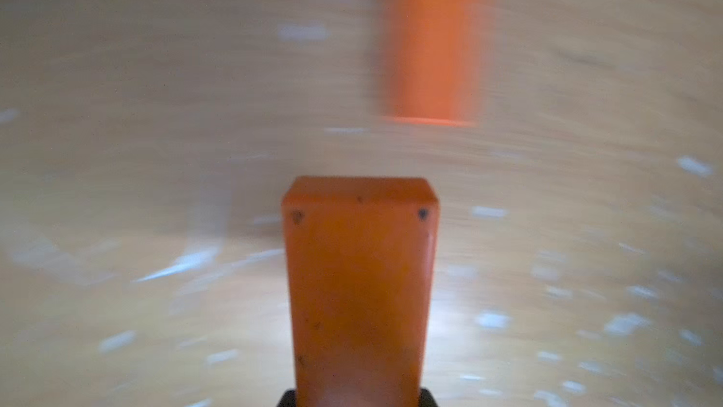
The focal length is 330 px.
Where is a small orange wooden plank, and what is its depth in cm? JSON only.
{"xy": [380, 285], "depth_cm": 6.2}
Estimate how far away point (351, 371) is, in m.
0.069
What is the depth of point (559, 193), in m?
0.152
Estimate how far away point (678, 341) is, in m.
0.183
